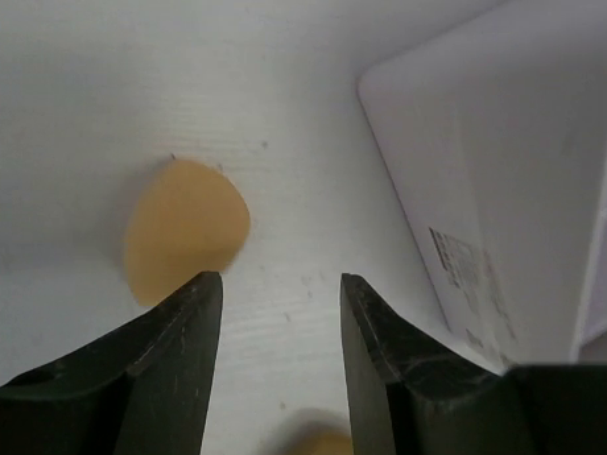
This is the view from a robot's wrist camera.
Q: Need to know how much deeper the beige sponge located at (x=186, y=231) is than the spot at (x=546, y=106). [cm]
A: 5.6
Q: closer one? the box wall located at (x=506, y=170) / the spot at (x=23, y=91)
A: box wall located at (x=506, y=170)
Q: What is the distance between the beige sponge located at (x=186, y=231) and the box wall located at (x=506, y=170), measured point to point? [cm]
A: 10.3
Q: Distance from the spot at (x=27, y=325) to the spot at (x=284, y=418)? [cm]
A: 11.7
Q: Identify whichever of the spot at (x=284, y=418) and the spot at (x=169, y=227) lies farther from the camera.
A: spot at (x=284, y=418)
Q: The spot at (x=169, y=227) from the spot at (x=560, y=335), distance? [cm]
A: 13.0
